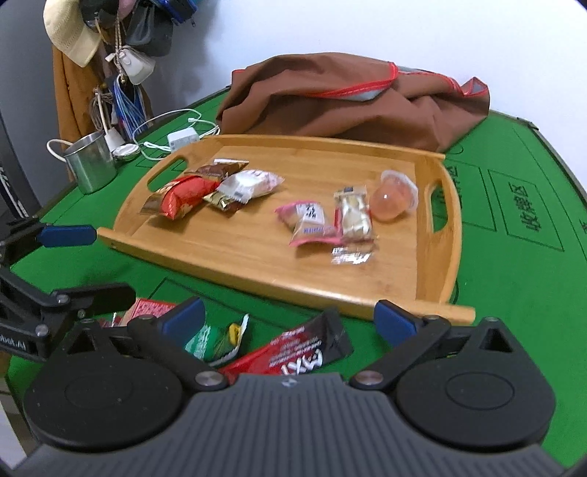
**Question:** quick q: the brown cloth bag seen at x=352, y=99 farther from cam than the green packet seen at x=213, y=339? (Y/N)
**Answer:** Y

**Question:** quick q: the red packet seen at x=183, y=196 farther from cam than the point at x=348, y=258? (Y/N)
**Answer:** Y

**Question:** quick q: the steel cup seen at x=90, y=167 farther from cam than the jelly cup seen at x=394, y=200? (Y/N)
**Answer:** Y

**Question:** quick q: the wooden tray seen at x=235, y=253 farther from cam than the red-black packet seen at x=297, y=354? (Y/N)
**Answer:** Y

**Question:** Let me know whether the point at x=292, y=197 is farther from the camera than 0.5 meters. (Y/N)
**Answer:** N

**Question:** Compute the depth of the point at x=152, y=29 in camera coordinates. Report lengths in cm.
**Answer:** roughly 53.2 centimeters

